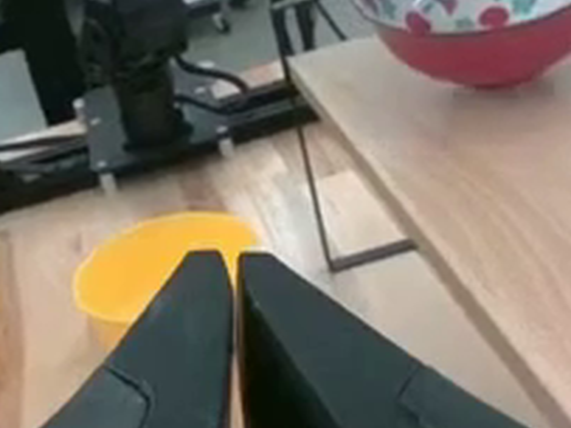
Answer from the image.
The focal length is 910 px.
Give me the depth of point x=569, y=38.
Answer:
40.6 centimetres
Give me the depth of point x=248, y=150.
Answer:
80.2 centimetres
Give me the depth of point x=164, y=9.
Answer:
73.8 centimetres
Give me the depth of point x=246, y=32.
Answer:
360.8 centimetres
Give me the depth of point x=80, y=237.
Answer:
72.1 centimetres
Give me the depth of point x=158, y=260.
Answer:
60.7 centimetres
